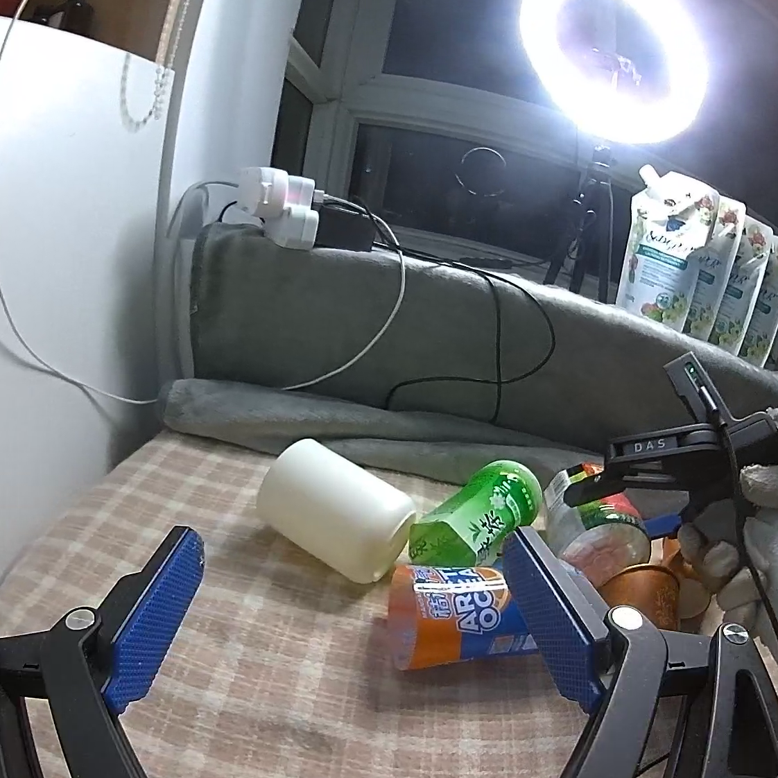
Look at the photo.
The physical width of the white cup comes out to 2.7 inches.
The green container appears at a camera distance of 10.6 inches.
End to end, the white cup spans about 4.1 inches.
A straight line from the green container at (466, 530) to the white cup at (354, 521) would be 3.0 inches long.
